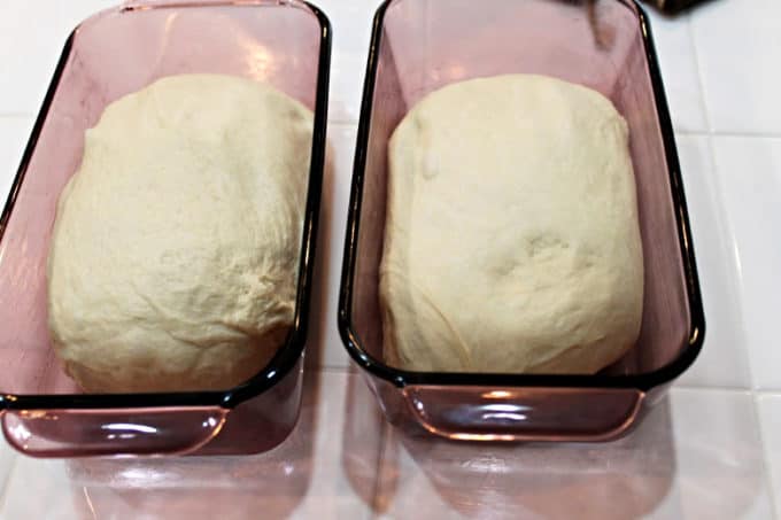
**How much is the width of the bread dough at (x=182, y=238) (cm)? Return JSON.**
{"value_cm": 9.8}

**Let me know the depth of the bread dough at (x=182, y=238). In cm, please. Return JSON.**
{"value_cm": 44.9}

